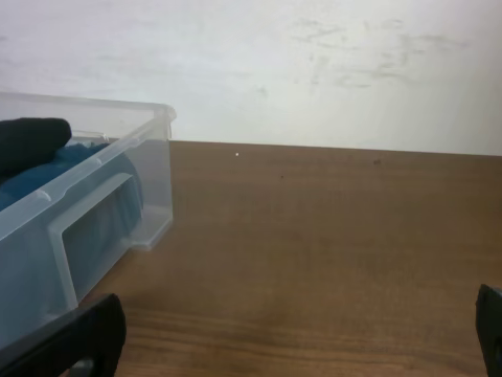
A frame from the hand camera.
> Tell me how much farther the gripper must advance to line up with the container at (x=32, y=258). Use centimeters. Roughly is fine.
approx. 11 cm
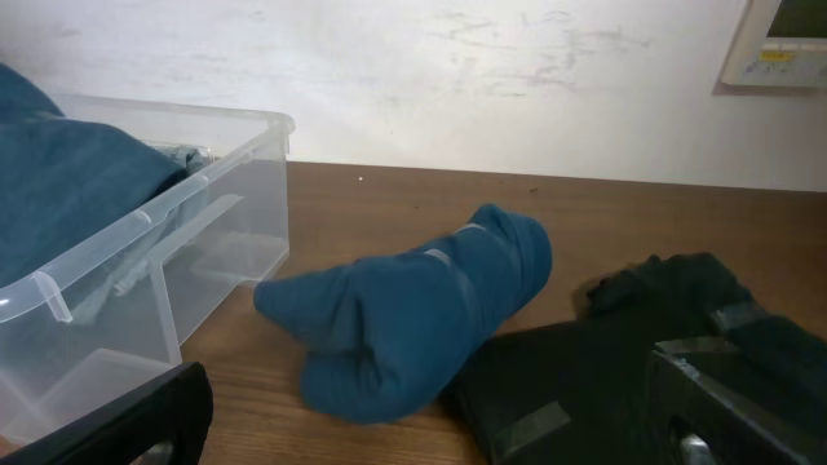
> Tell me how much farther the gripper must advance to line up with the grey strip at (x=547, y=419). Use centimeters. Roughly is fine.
approx. 8 cm
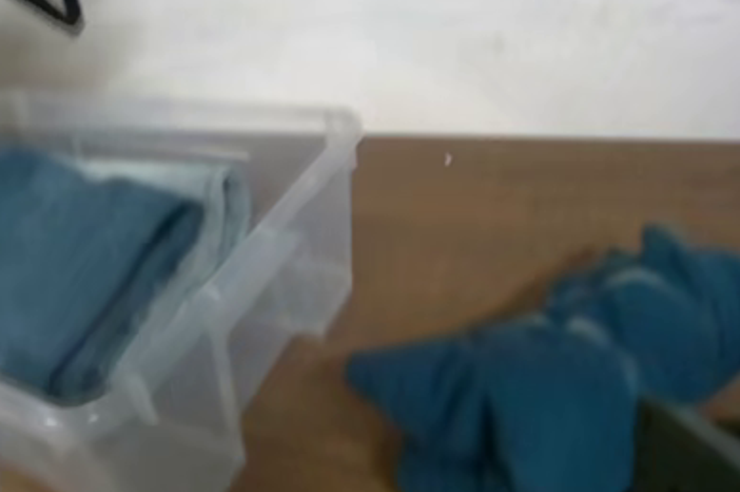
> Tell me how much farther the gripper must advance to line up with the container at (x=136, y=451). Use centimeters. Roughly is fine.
approx. 13 cm
